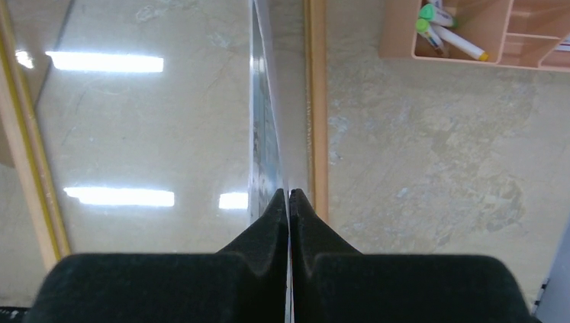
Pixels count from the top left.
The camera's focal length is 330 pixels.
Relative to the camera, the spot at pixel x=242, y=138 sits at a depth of three hundred eighty-six millimetres.
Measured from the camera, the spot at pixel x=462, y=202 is four hundred twenty-eight millimetres away.
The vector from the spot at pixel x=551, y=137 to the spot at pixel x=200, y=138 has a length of four hundred thirty-eight millimetres.
